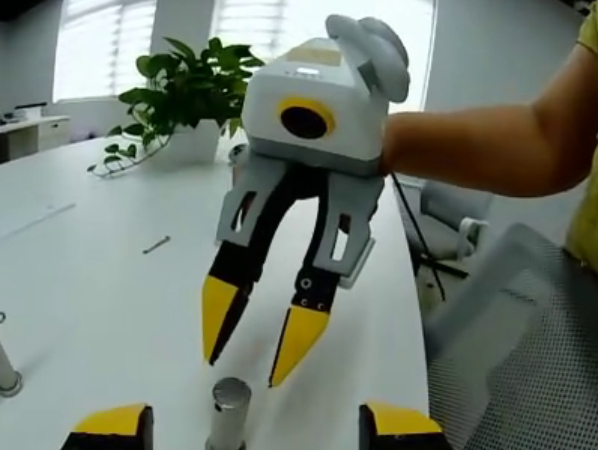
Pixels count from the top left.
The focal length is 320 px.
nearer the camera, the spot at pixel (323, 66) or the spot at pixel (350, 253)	spot at pixel (323, 66)
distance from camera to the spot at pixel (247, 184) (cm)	19
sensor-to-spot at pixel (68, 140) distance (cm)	250
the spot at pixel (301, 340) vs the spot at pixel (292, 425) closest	spot at pixel (301, 340)
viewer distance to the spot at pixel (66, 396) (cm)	15
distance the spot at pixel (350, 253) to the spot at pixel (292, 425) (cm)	13
